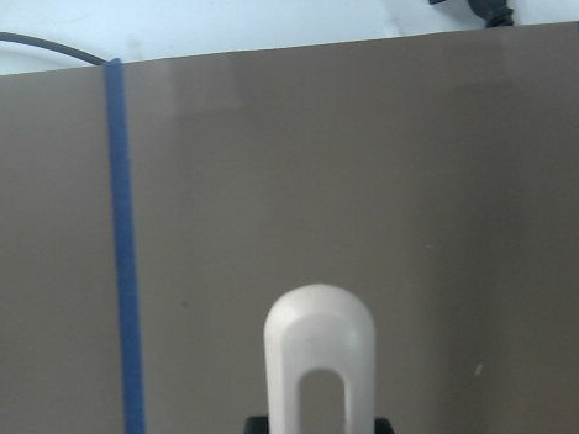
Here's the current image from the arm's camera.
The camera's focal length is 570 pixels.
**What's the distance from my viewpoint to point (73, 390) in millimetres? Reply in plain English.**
Point (73, 390) is at a depth of 267mm.

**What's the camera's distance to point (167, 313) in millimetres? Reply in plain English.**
Along the camera's viewing axis, point (167, 313) is 272mm out.

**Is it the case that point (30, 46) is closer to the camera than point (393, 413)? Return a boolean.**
false

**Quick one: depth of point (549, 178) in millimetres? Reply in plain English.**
Looking through the camera, point (549, 178) is about 276mm away.

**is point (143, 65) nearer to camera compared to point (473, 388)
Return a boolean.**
false

